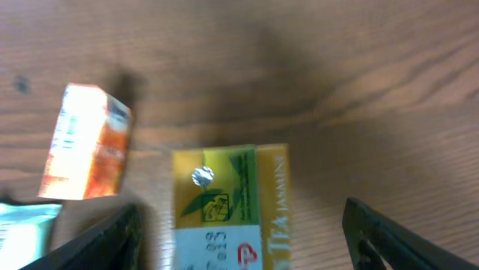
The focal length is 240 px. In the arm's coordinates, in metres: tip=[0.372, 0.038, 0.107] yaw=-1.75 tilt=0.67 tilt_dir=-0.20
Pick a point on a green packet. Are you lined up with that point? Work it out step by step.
Green packet: at (25, 220)
Where the gripper would land, going straight down: (236, 223)
Error right in the image ≈ -0.155 m
Error up in the image ≈ -0.009 m
Image right, in the arm's axes = (cos(yaw), sin(yaw)) = (cos(-1.75), sin(-1.75)) = (-0.178, -0.984)
Image up, in the arm's axes = (-sin(yaw), cos(yaw)) = (0.984, -0.178)
Move = error right · image right + error up · image up = -0.155 · (-0.178, -0.984) + (-0.009) · (0.984, -0.178) = (0.019, 0.154) m
Goal = tip + move = (0.372, 0.038) + (0.019, 0.154) = (0.391, 0.192) m
Length of the move = √(0.019² + 0.154²) = 0.155 m
Lined up (within 0.02 m)? 0.155 ≥ 0.02, so no
